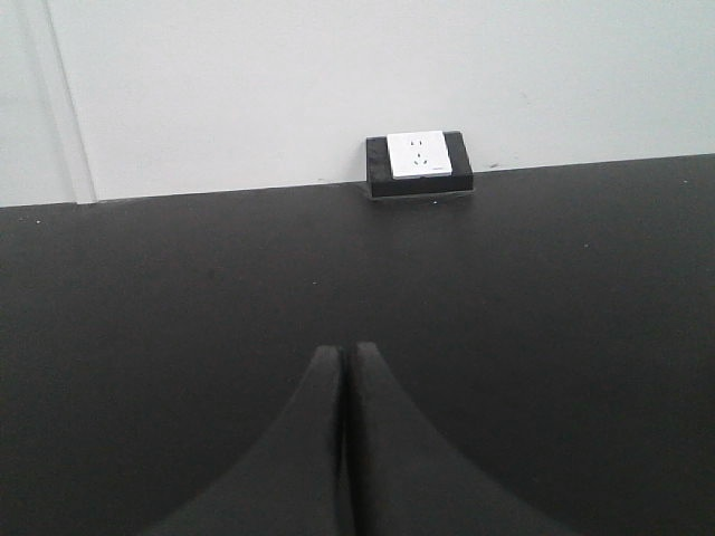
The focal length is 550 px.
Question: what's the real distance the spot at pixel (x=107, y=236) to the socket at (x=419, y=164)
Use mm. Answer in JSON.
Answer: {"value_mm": 428}

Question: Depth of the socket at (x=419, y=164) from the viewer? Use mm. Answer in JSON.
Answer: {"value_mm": 786}

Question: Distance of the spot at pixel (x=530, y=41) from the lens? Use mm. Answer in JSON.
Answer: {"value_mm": 791}

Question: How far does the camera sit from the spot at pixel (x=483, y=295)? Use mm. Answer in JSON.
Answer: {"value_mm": 508}

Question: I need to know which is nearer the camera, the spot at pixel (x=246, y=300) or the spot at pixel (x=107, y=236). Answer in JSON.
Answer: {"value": "spot at pixel (x=246, y=300)"}

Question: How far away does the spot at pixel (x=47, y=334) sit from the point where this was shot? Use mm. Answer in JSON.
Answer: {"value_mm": 494}

